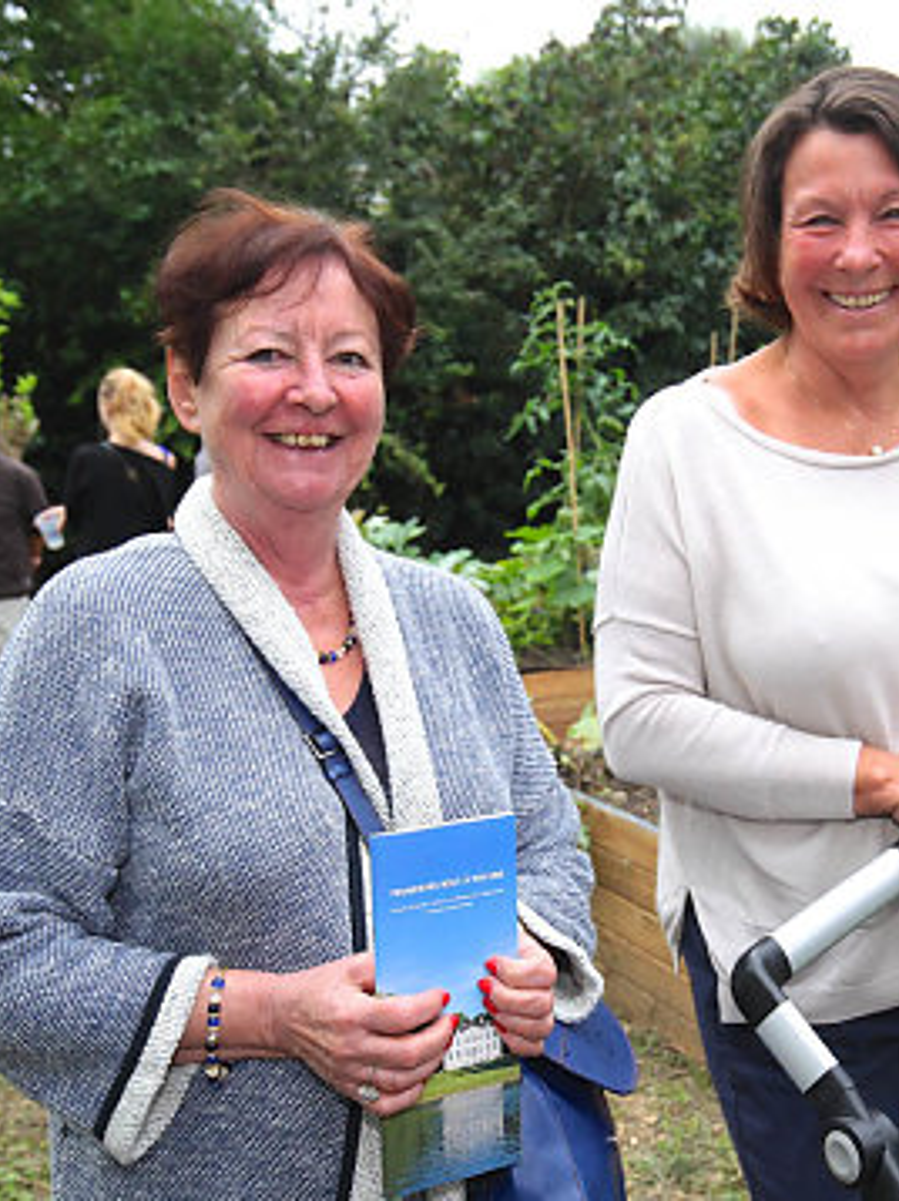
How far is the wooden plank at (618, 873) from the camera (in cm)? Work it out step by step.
Endpoints: (640, 833), (641, 909)
Real size ≈ 22.3 cm
Apparent size = √((641 − 640)² + (909 − 833)²) = 76 px
Focal length ≈ 1280 px
Distance = focal length × real size / apparent size = 1280 × 22.3 / 76 = 375.6 cm
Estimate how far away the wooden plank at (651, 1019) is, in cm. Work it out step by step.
Endpoints: (606, 976), (701, 1065)
Real size ≈ 36.8 cm
Apparent size = √((701 − 606)² + (1065 − 976)²) = 130 px
Distance = focal length × real size / apparent size = 1280 × 36.8 / 130 = 362.3 cm
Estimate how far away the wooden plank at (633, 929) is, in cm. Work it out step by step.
Endpoints: (597, 890), (670, 968)
Real size ≈ 31.0 cm
Apparent size = √((670 − 597)² + (968 − 890)²) = 107 px
Distance = focal length × real size / apparent size = 1280 × 31.0 / 107 = 370.8 cm
